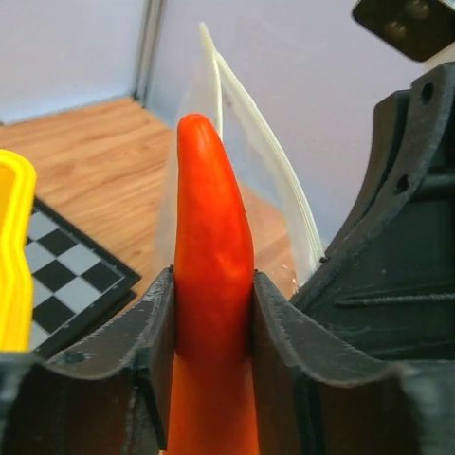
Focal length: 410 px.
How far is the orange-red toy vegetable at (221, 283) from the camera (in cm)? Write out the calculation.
Actual span ≈ 2.3 cm
Edges: (174, 283), (252, 283)
Span in the image = 252 - 174 = 78 px
Distance = focal length × actual span / span in the image = 410 × 2.3 / 78 = 12.1 cm
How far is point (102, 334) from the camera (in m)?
0.090
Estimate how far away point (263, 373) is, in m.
0.108
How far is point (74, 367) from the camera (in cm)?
6.8
